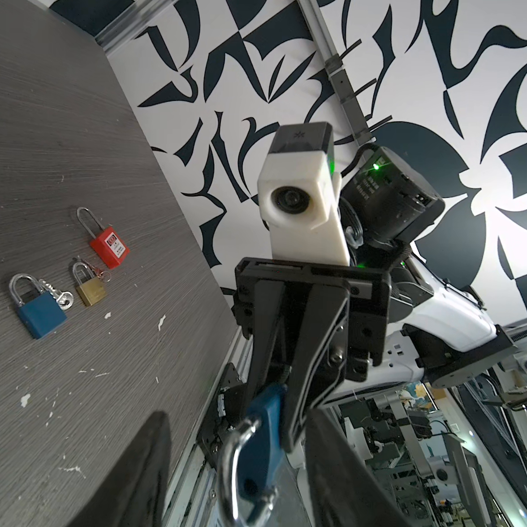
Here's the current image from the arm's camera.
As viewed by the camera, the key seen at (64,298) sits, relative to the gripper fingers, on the left.
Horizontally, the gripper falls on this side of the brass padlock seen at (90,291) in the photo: right
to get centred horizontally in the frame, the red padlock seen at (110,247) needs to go right.
